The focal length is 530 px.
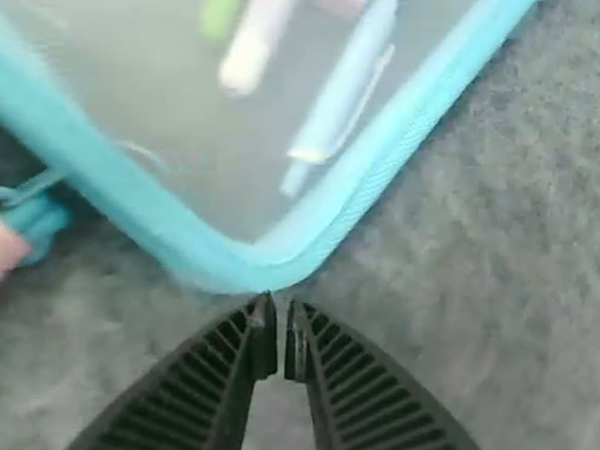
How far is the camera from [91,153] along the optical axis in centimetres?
13.4

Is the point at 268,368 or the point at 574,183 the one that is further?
the point at 574,183

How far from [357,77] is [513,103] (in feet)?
0.191

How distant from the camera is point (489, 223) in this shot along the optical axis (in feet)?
0.587

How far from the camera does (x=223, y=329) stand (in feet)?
0.398

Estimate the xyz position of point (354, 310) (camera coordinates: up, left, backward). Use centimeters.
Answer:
(-2.7, -1.7, -16.7)

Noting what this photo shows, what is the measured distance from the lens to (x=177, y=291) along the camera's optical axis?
158 mm

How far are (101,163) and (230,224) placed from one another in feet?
0.138

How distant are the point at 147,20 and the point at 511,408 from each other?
0.552 feet

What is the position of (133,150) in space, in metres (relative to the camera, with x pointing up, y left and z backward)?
(0.022, 0.049, -0.160)

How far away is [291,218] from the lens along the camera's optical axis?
16.5cm

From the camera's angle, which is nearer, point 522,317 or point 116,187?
point 116,187

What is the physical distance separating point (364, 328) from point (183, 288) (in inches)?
2.26

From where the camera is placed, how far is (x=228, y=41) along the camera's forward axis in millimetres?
168

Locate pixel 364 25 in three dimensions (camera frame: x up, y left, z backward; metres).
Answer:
(0.066, -0.022, -0.176)

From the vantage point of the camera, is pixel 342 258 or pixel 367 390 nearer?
pixel 367 390

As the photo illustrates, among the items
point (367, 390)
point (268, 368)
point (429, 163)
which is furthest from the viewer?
point (429, 163)

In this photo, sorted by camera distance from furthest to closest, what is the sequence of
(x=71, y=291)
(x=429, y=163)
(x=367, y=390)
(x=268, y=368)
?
(x=429, y=163), (x=71, y=291), (x=268, y=368), (x=367, y=390)

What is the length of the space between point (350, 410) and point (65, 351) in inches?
3.64

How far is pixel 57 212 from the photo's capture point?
148mm

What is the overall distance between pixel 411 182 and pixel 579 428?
10.1 cm

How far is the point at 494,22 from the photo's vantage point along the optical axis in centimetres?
17.9

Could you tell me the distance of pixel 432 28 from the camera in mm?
181
